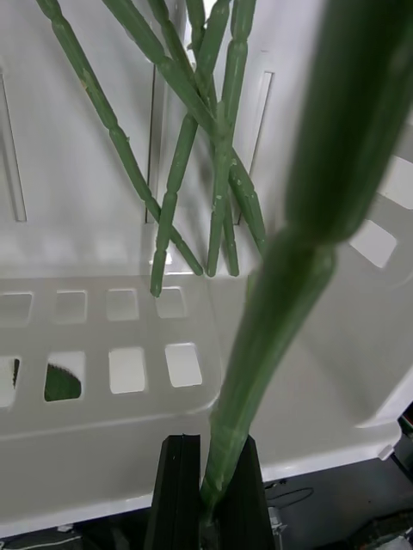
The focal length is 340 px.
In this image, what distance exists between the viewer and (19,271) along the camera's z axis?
17.0 cm

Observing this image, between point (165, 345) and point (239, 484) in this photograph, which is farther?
point (165, 345)

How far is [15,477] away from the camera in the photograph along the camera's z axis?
10.9 cm

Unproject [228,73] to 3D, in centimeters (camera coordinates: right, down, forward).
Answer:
(1.1, -8.2, 13.6)

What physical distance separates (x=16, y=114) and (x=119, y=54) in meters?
0.05

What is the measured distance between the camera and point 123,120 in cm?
14.0

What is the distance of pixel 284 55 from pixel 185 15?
45mm

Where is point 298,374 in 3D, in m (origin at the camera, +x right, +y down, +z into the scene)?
(0.045, 0.046, 0.158)

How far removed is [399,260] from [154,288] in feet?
0.38

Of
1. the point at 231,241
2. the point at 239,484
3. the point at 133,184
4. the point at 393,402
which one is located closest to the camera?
the point at 239,484

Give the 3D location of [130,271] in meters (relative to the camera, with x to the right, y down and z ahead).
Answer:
(-0.039, -0.003, 0.186)

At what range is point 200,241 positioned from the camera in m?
0.19

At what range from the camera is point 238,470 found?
86 mm

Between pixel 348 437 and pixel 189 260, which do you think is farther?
pixel 189 260

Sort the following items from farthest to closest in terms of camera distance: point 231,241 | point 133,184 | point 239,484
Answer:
1. point 231,241
2. point 133,184
3. point 239,484

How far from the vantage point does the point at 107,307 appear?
0.560ft

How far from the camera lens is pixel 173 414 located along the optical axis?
0.440ft

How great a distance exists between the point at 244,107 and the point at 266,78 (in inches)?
0.56

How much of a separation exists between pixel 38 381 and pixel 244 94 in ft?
0.49

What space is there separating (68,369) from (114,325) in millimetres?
30

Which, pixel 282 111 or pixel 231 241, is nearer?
pixel 282 111

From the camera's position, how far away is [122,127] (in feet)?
0.47

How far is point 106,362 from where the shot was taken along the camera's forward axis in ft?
0.48
